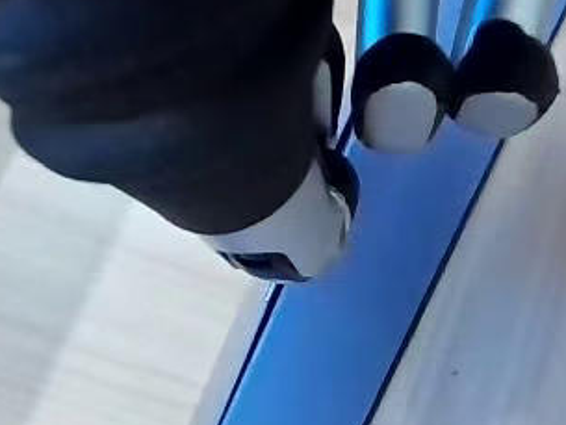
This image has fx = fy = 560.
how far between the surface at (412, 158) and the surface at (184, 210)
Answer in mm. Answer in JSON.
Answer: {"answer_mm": 100}
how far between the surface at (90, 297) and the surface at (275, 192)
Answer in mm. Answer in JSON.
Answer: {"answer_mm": 373}
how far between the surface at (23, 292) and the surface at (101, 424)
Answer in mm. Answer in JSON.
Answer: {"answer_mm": 110}
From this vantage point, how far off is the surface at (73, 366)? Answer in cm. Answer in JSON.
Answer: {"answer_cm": 41.1}
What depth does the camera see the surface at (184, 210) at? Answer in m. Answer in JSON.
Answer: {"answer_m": 0.079}
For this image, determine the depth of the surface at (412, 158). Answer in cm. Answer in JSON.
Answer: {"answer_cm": 16.3}
